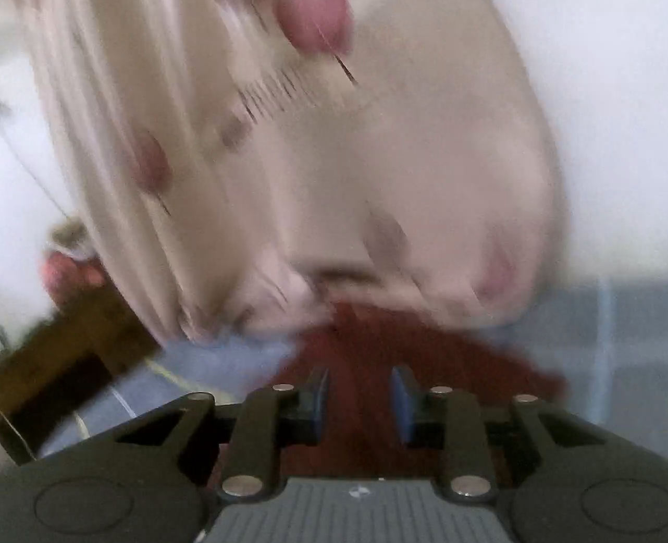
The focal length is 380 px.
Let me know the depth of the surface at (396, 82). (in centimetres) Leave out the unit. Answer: 35.6
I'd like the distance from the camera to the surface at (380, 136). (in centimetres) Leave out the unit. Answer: 40.2
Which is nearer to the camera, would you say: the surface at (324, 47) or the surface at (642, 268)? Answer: surface at (642, 268)
